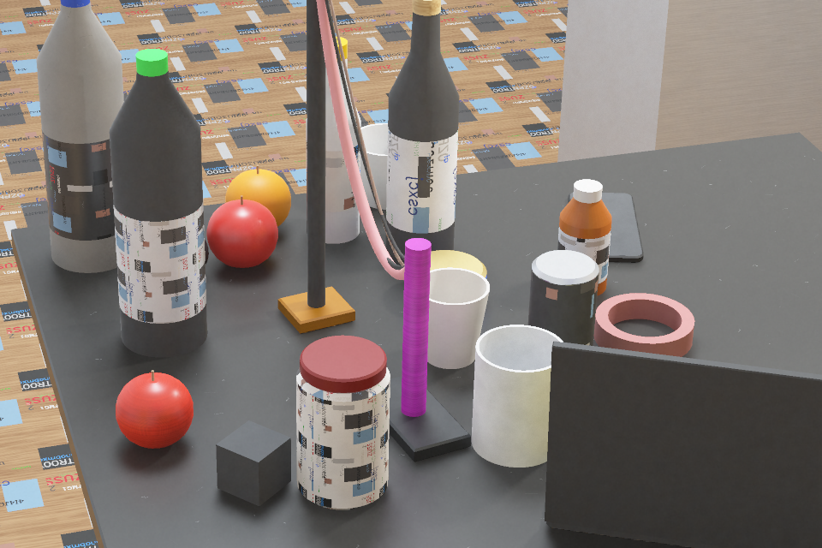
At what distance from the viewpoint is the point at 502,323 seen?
6.689 ft

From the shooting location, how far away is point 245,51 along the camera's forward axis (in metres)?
4.610

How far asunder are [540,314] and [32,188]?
2.263 meters

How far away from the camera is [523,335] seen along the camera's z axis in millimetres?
1834

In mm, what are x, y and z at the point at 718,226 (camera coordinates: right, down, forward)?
(354, -55, 2239)

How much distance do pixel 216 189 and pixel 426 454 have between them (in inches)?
87.94

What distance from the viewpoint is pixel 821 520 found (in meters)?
1.656

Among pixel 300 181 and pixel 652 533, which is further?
pixel 300 181

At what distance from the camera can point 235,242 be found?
2.086 m

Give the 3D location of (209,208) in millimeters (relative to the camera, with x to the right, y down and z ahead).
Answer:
(-233, -76, 2249)

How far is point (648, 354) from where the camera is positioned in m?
1.584

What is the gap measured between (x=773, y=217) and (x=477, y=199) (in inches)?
13.56

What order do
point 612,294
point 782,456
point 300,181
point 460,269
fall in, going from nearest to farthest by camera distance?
1. point 782,456
2. point 460,269
3. point 612,294
4. point 300,181

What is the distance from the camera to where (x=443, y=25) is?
4782 millimetres

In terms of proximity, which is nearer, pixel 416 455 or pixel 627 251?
pixel 416 455

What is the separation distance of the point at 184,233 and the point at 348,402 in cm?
31.7

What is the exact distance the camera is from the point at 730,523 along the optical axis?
66.16 inches
